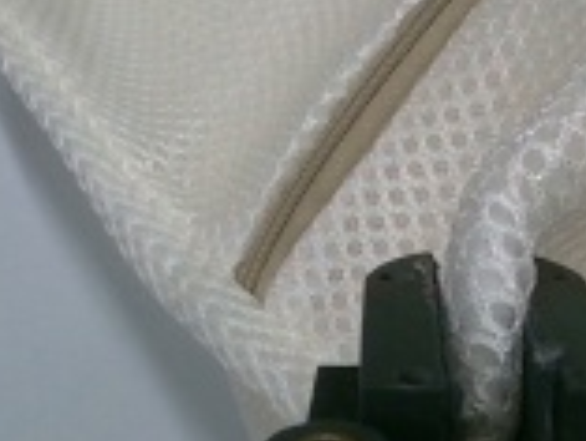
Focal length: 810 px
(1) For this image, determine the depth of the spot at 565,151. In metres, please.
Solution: Approx. 0.107 m
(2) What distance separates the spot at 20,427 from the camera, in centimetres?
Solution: Approx. 21.5 cm
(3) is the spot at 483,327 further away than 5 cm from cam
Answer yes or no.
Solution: Yes
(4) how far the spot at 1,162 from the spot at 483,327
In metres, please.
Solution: Approx. 0.223 m
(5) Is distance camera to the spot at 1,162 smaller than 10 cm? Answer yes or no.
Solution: No
